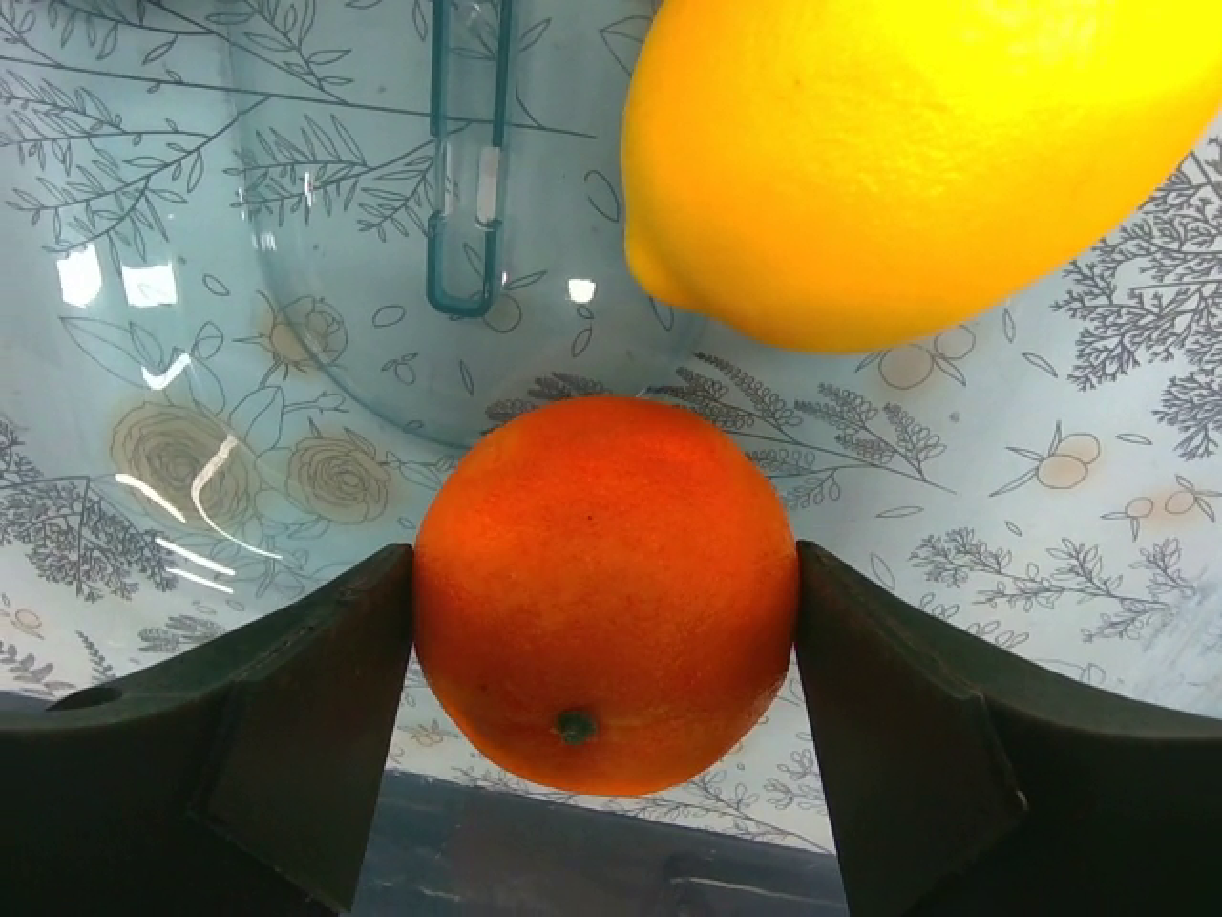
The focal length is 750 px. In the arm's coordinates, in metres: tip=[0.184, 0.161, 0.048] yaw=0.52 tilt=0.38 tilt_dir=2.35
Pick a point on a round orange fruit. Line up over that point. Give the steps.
Round orange fruit: pixel (604, 583)
Where the gripper would land: (604, 563)
Offset right in the picture ≈ 0.004 m
Offset up in the picture ≈ 0.019 m (as if seen from straight overhead; perspective puts the point's pixel below the landing spot)
Picture right, in the arm's axes = (cos(yaw), sin(yaw)) = (cos(0.52), sin(0.52)) = (0.868, 0.497)
Picture up, in the arm's axes = (-sin(yaw), cos(yaw)) = (-0.497, 0.868)
Move = offset right × picture right + offset up × picture up = 0.004 × (0.868, 0.497) + 0.019 × (-0.497, 0.868) = (-0.006, 0.018) m
Target = tip + move = (0.184, 0.161) + (-0.006, 0.018) = (0.178, 0.179) m
Length of the move = √((-0.006)² + 0.018²) = 0.019 m
Lined up to begin with (within 0.02 m)? 0.019 < 0.02, so yes
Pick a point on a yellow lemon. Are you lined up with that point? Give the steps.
Yellow lemon: pixel (854, 172)
Where the gripper would land: (604, 563)
Offset right in the picture ≈ 0.033 m
Offset up in the picture ≈ 0.077 m
Picture right, in the arm's axes = (cos(yaw), sin(yaw)) = (cos(0.52), sin(0.52)) = (0.868, 0.497)
Picture up, in the arm's axes = (-sin(yaw), cos(yaw)) = (-0.497, 0.868)
Move = offset right × picture right + offset up × picture up = 0.033 × (0.868, 0.497) + 0.077 × (-0.497, 0.868) = (-0.010, 0.083) m
Target = tip + move = (0.184, 0.161) + (-0.010, 0.083) = (0.174, 0.244) m
Length of the move = √((-0.010)² + 0.083²) = 0.084 m
Lined up (within 0.02 m)? 0.084 ≥ 0.02, so no
